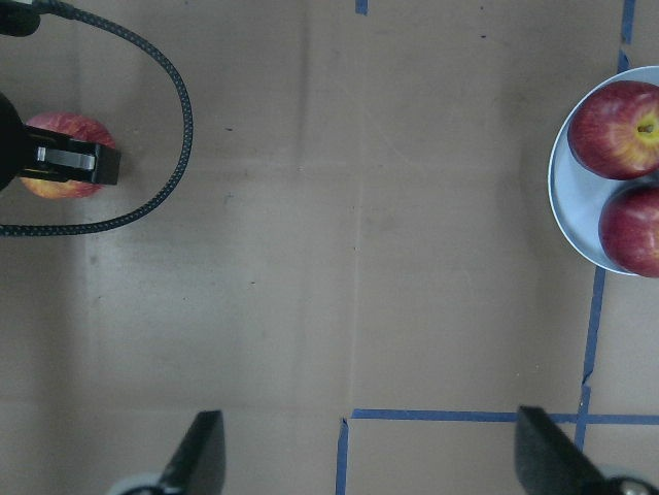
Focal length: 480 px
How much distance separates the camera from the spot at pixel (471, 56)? About 41.7 cm
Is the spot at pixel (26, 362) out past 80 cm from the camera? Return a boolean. False
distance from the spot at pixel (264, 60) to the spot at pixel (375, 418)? About 34.9 cm
